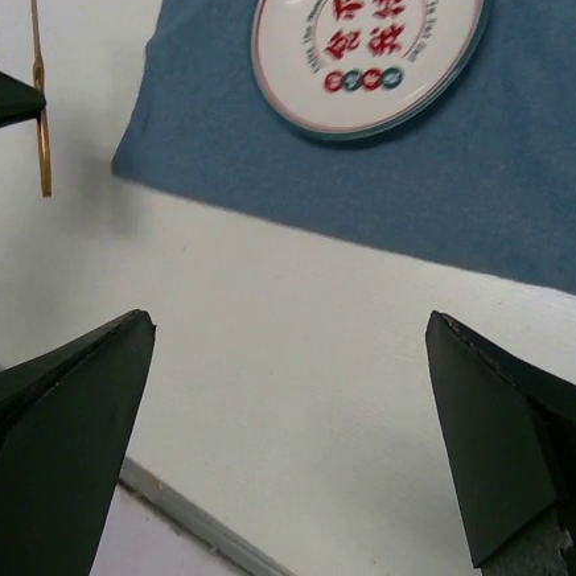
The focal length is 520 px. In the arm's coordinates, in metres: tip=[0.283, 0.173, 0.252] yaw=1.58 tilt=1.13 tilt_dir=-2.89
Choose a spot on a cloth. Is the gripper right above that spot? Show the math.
Cloth: pixel (538, 176)
Where the gripper would land: (459, 346)
Gap right in the image ≈ 0.058 m
Gap up in the image ≈ 0.112 m
Image right, in the arm's axes = (cos(yaw), sin(yaw)) = (cos(1.58), sin(1.58)) = (-0.009, 1.000)
Image up, in the arm's axes = (-sin(yaw), cos(yaw)) = (-1.000, -0.009)
Move = gap right · image right + gap up · image up = 0.058 · (-0.009, 1.000) + 0.112 · (-1.000, -0.009) = (-0.113, 0.057) m
Target = tip + move = (0.283, 0.173) + (-0.113, 0.057) = (0.170, 0.230) m
Length of the move = √((-0.113)² + 0.057²) = 0.127 m
Lined up (within 0.02 m)? 0.127 ≥ 0.02, so no
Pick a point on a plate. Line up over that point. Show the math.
Plate: pixel (367, 27)
Where the gripper would land: (459, 346)
Gap right in the image ≈ -0.058 m
Gap up in the image ≈ 0.254 m
Image right, in the arm's axes = (cos(yaw), sin(yaw)) = (cos(1.58), sin(1.58)) = (-0.009, 1.000)
Image up, in the arm's axes = (-sin(yaw), cos(yaw)) = (-1.000, -0.009)
Move = gap right · image right + gap up · image up = -0.058 · (-0.009, 1.000) + 0.254 · (-1.000, -0.009) = (-0.253, -0.060) m
Target = tip + move = (0.283, 0.173) + (-0.253, -0.060) = (0.030, 0.113) m
Length of the move = √((-0.253)² + (-0.060)²) = 0.260 m
Lined up to begin with (within 0.02 m)? 0.260 ≥ 0.02, so no
